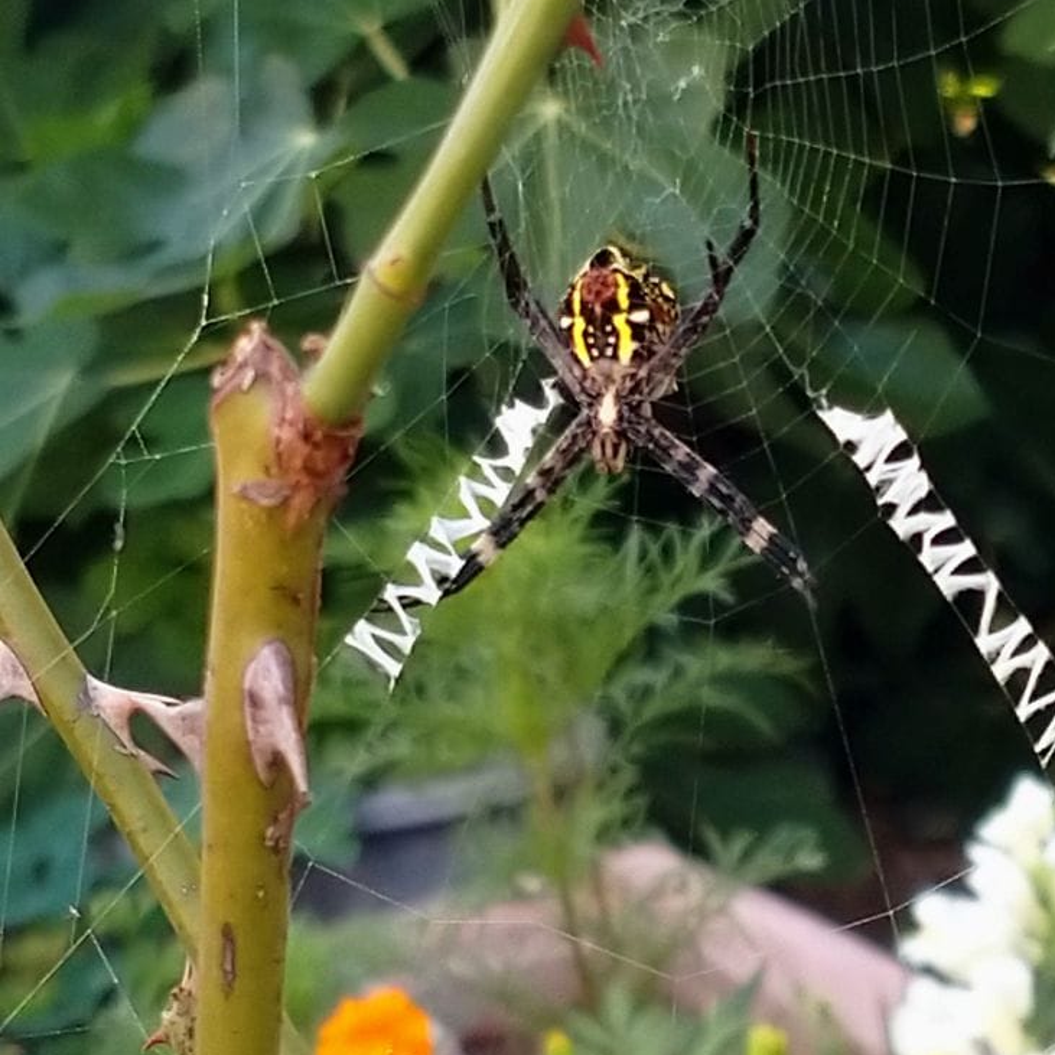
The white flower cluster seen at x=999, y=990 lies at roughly sixty-five centimetres from the camera.
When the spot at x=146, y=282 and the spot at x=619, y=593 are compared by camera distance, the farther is the spot at x=619, y=593.
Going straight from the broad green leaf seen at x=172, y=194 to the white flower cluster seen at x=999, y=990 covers twenty-eight centimetres.
